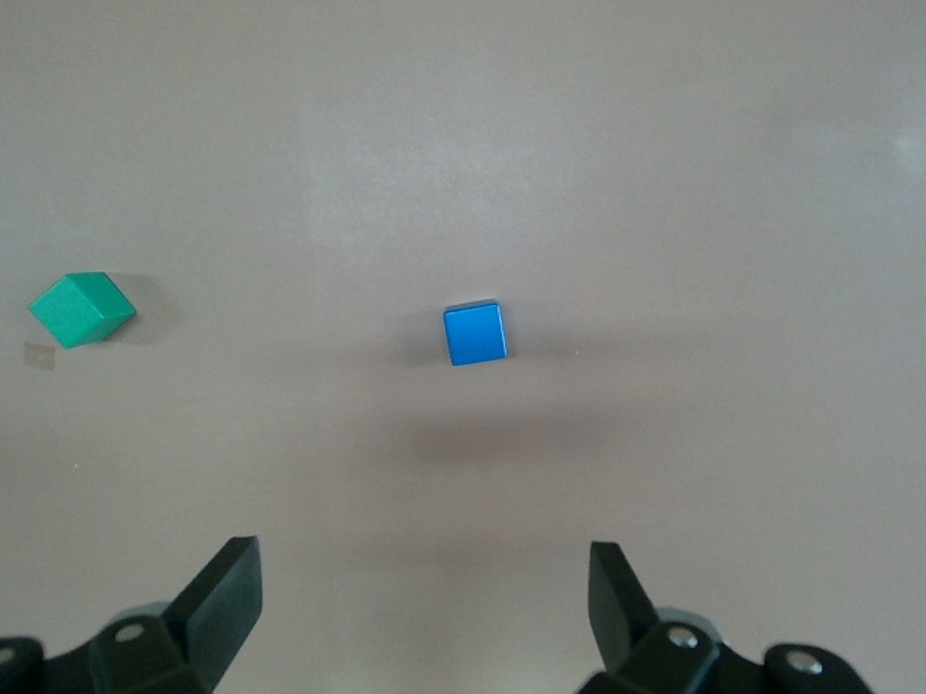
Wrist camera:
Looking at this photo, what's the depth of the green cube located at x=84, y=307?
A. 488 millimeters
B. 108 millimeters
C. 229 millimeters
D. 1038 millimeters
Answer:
A. 488 millimeters
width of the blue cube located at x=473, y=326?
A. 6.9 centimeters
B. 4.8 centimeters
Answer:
B. 4.8 centimeters
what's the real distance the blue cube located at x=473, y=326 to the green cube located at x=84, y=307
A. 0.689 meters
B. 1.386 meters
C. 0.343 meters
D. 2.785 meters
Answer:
C. 0.343 meters
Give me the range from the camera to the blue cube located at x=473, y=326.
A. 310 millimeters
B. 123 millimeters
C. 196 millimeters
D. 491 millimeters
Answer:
D. 491 millimeters
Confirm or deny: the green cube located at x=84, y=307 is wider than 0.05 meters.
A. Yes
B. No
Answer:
A. Yes
